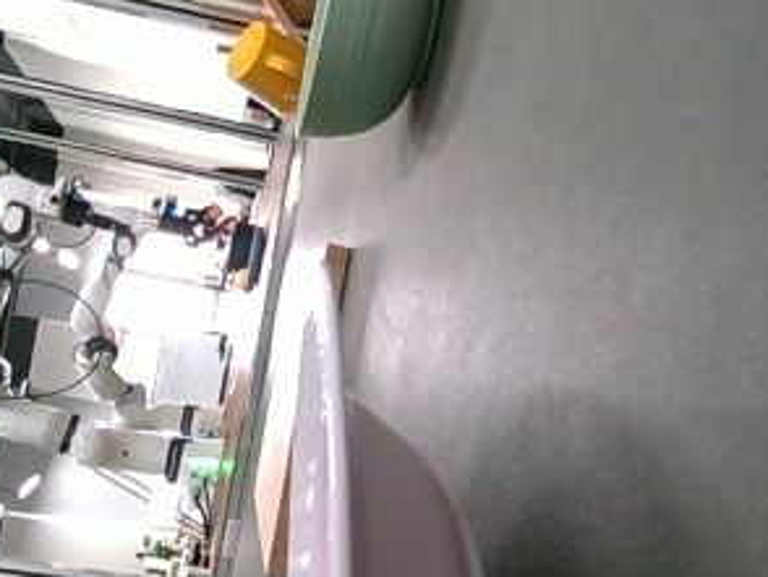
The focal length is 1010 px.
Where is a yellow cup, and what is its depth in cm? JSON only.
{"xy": [267, 61], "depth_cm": 95.3}
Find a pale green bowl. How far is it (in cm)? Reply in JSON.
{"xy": [377, 1], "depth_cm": 47.3}
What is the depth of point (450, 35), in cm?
45.6
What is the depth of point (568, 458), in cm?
22.1
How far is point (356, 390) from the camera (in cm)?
53.9
